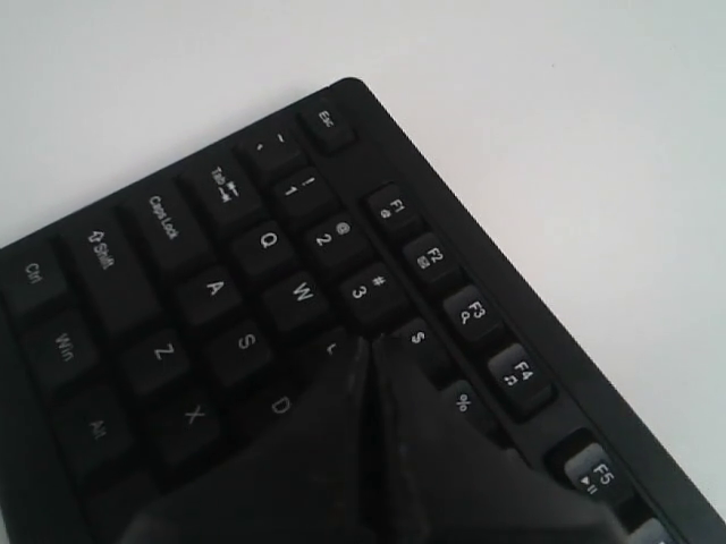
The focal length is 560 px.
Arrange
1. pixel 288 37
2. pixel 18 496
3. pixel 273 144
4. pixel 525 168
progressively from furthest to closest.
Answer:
pixel 288 37, pixel 525 168, pixel 273 144, pixel 18 496

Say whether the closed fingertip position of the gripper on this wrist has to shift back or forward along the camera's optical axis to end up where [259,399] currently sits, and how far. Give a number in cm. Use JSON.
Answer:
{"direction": "forward", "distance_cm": 1.9}

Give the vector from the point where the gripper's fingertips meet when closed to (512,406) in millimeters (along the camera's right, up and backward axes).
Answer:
(35, -5, -18)

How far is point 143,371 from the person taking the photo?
14.3 centimetres

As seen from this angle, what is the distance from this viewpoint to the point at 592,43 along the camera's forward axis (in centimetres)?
21.9

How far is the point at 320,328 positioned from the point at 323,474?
84mm

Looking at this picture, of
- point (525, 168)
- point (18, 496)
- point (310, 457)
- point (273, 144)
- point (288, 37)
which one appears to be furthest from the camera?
point (288, 37)

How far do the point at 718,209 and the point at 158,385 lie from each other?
0.601 feet

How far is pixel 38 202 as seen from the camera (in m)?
0.184

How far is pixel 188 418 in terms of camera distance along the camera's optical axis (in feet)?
0.452

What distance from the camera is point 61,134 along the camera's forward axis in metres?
0.195

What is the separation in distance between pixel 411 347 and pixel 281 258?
43mm

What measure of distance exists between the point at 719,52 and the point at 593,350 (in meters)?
0.138

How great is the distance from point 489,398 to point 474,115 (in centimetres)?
10.7

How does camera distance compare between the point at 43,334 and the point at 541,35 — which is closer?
the point at 43,334

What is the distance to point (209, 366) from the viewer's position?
0.144m

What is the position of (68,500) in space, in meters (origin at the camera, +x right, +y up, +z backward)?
(-0.070, -0.060, -0.134)

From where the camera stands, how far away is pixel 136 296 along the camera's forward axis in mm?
151

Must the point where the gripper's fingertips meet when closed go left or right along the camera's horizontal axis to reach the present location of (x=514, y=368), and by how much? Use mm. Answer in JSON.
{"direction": "right", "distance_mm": 37}

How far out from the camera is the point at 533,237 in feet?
0.600

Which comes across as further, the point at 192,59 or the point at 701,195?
the point at 192,59

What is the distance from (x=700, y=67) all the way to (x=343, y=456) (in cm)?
21.8

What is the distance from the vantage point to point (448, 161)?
0.639 feet

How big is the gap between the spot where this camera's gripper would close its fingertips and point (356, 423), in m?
0.040

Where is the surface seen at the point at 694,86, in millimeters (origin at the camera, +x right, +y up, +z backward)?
(124, 61, -211)

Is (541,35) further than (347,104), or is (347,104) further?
(541,35)

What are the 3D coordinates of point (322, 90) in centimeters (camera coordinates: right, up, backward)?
(-1.3, 5.2, -18.3)
